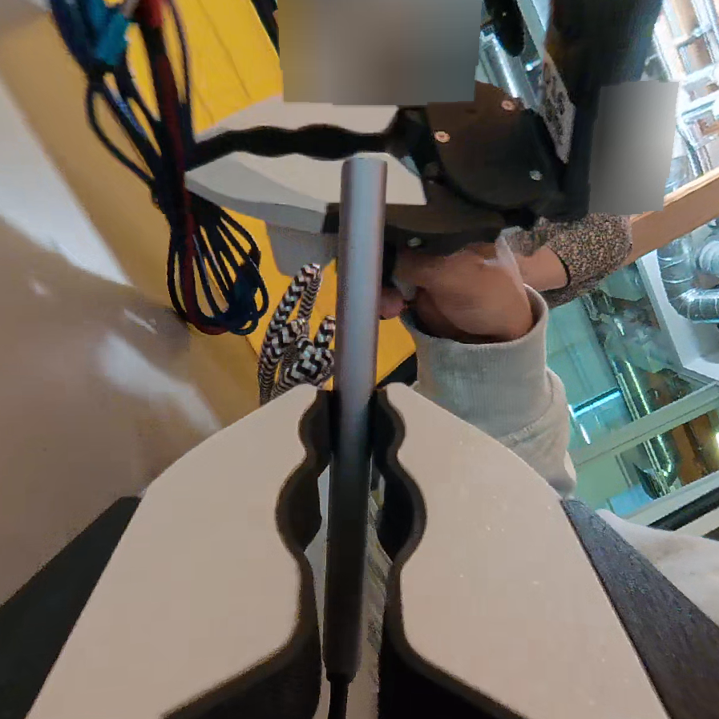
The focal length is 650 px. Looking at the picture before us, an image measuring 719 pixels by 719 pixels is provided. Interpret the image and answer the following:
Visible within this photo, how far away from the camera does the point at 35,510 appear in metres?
0.150

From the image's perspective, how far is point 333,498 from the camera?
5.07 inches

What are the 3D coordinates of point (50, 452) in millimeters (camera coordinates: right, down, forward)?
(-81, 25, 168)

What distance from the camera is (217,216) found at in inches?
11.04

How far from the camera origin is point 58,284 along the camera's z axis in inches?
8.78

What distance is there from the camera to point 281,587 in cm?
7.7

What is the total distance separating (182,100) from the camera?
24.2cm

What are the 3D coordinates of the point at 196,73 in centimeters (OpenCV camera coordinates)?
(-9.4, -16.1, 39.5)

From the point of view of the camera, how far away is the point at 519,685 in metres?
0.064

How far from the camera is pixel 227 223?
303mm

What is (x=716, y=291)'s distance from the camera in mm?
3874

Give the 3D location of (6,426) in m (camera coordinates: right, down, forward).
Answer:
(-0.086, 0.018, 0.157)
